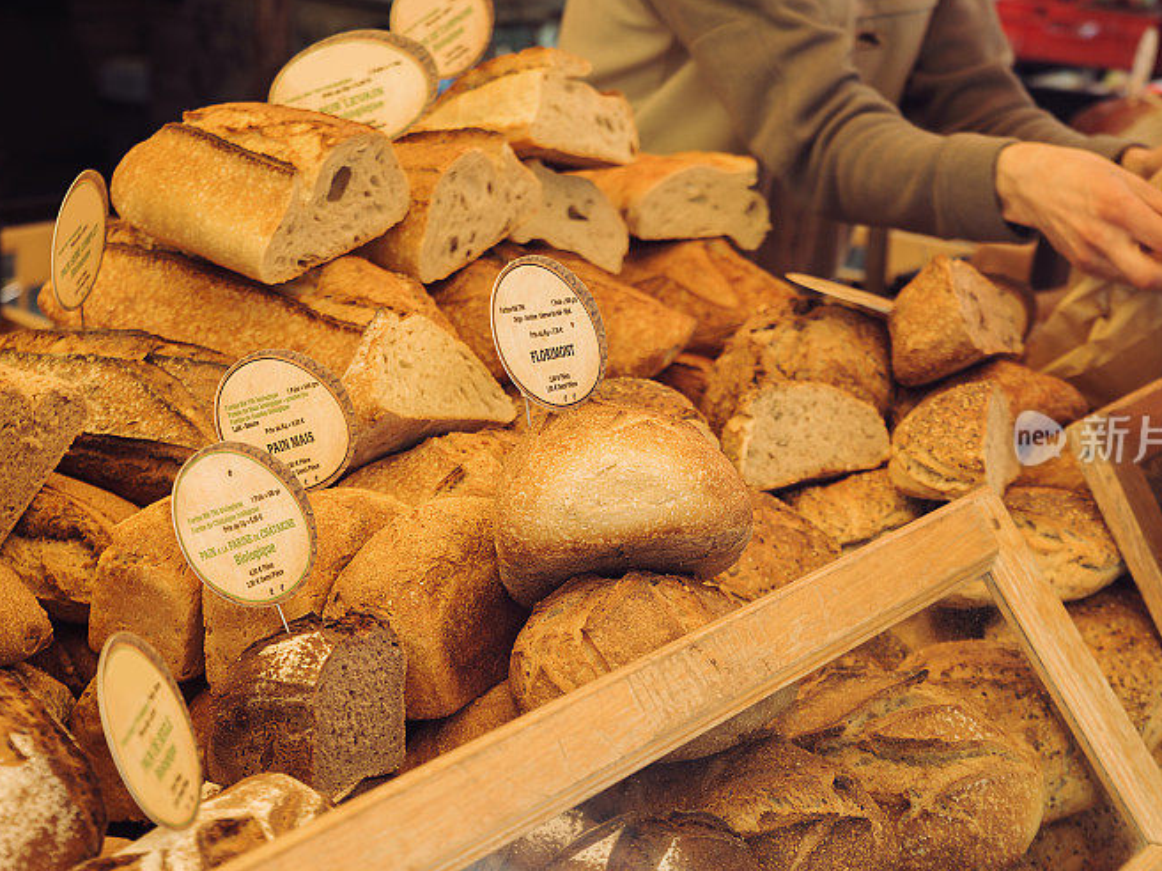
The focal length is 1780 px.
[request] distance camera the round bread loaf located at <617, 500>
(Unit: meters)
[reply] 1.09 metres.
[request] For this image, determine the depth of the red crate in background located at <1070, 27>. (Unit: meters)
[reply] 3.27 metres.
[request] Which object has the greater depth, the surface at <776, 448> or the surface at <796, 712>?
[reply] The surface at <776, 448>.
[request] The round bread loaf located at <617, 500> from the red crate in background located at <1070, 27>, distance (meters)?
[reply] 2.44 metres.
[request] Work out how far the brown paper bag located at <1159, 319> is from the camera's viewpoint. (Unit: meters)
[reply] 1.51 metres.
